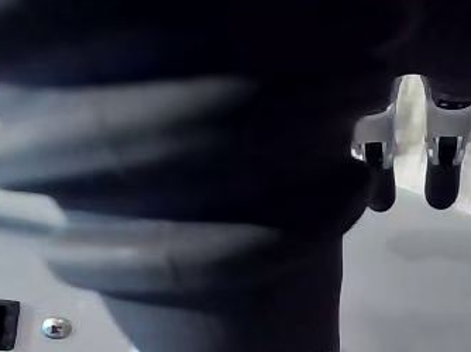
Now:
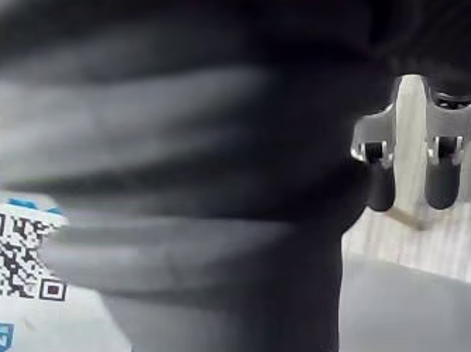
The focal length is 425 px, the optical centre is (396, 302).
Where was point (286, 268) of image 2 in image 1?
on the gripper
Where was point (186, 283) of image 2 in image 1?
on the gripper
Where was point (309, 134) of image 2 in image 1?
on the gripper
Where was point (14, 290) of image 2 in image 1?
out of view
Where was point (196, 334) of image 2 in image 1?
on the gripper
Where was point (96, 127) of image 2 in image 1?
on the gripper
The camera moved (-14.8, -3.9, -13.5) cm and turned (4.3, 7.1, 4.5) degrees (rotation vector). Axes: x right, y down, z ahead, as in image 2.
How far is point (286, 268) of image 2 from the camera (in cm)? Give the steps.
Same point in image 1: it moves with the camera, so can't triangulate
Depth ≈ 6.0 cm
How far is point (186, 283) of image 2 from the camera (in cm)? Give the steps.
Same point in image 1: it moves with the camera, so can't triangulate
Depth ≈ 5.6 cm
